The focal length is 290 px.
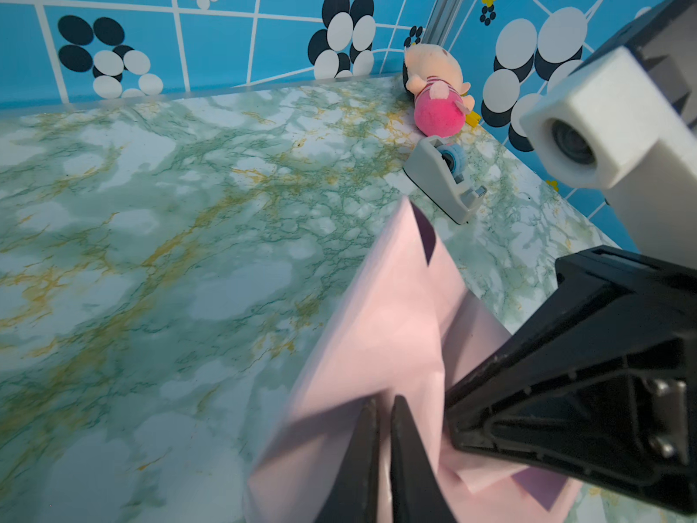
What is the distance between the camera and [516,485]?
10.9cm

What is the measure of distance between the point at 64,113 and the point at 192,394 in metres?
0.287

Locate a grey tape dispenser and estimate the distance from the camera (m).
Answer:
(445,181), 0.366 m

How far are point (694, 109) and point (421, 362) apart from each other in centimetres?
10.2

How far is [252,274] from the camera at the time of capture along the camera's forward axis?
271 mm

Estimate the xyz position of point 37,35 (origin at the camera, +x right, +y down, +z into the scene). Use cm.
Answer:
(-28.4, -19.4, 29.5)

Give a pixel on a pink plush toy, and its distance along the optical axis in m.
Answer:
[438,104], 0.425 m

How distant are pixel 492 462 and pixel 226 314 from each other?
206mm

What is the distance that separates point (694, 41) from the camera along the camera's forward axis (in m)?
0.062

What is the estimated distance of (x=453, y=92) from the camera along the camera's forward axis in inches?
17.00

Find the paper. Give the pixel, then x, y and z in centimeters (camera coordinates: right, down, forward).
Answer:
[381,294], at (1.0, 0.9, 8.4)

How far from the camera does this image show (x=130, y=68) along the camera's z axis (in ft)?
1.151

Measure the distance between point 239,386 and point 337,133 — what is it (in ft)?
1.053

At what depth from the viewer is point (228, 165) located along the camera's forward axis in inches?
12.92

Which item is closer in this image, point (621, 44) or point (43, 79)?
point (621, 44)

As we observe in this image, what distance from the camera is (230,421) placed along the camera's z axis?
21.3 cm

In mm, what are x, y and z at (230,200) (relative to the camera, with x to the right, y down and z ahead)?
(-115, -58, 305)

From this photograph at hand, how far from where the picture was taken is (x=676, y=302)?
3.09 inches

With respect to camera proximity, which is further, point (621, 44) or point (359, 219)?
point (359, 219)

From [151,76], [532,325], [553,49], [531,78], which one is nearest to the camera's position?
[532,325]
